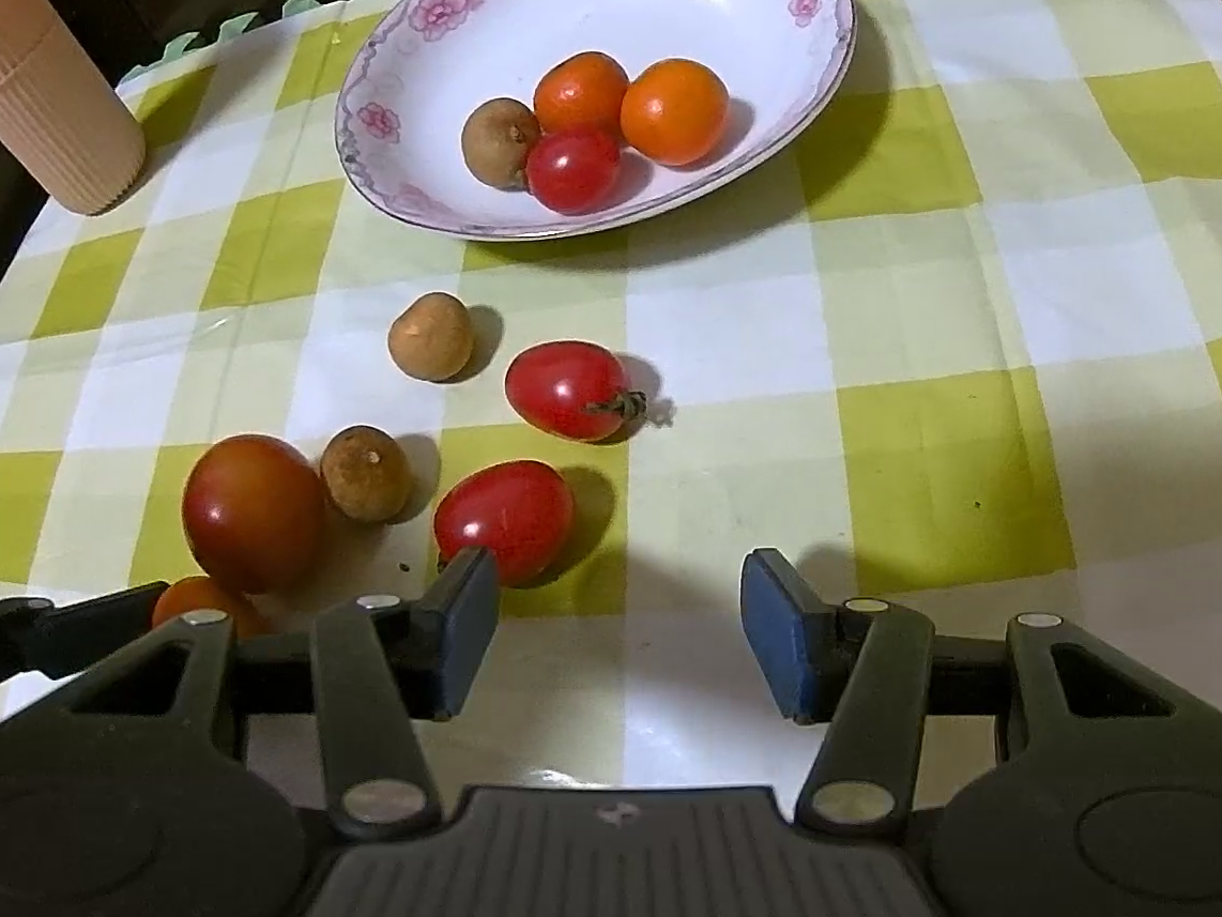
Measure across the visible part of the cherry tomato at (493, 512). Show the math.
Actual size ≈ 3.2 cm
Opposite edges: (445, 494), (569, 542)
Size in pixels = √((569 - 445)² + (542 - 494)²) = 133 px
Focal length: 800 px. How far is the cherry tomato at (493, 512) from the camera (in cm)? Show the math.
Depth = focal length · actual size / size in pixels = 800 · 3.2 / 133 = 19.2 cm
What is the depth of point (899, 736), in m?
0.066
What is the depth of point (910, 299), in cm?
21.3
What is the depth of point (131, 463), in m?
0.246
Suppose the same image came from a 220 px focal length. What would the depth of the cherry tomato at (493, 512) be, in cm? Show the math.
Depth = focal length · actual size / size in pixels = 220 · 3.2 / 133 = 5.3 cm
